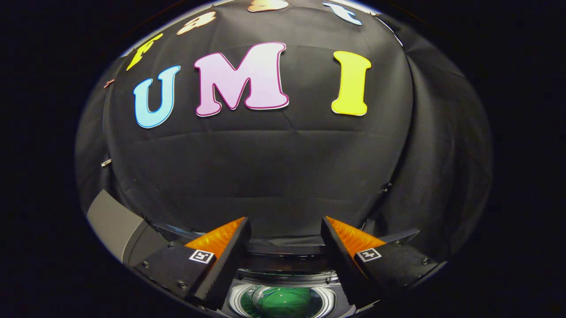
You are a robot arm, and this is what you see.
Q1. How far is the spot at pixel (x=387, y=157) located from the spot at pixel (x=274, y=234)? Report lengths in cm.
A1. 79.5 centimetres

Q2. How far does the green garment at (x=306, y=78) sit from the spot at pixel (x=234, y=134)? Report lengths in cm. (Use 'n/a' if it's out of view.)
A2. n/a

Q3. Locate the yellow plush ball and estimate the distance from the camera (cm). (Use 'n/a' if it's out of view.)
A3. n/a

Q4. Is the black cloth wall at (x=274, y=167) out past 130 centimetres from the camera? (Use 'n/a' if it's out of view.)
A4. No

